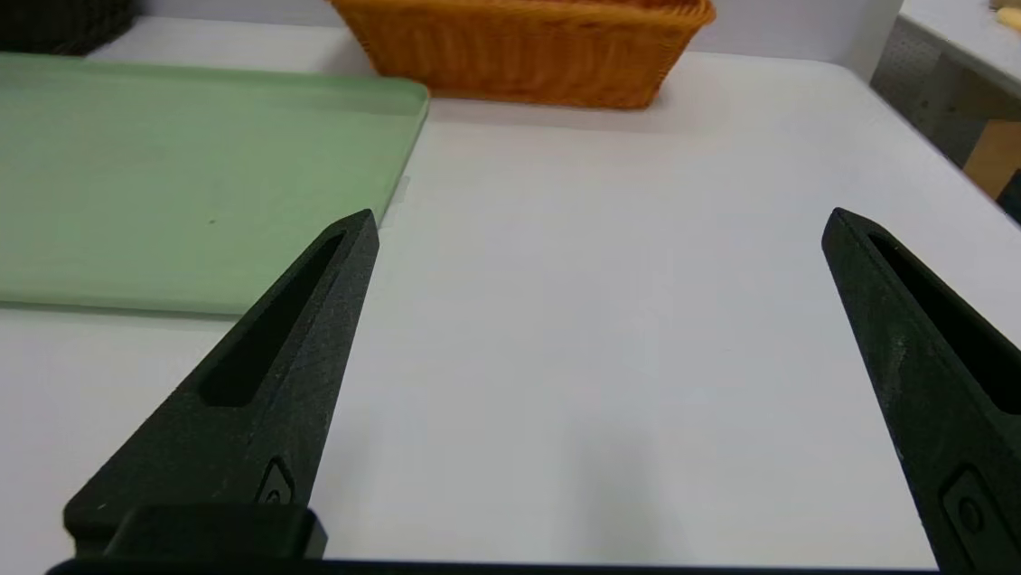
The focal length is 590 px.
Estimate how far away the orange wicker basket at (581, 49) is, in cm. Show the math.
True size ≈ 25.5 cm
Edges: (338, 11), (691, 38)
Apparent size = √((691 - 338)² + (38 - 11)²) = 354 px
Distance = focal length × true size / apparent size = 590 × 25.5 / 354 = 42.5 cm
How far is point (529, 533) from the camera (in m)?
0.200
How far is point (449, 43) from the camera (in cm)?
43.6
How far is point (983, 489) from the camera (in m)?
0.070
